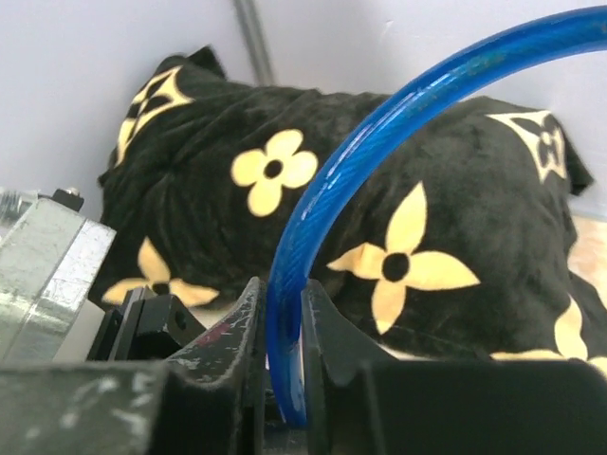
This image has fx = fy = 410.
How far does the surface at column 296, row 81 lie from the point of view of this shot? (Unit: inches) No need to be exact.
around 31 inches
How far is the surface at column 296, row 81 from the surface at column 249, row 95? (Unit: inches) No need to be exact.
around 10 inches
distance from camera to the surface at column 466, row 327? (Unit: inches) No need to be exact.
around 18 inches
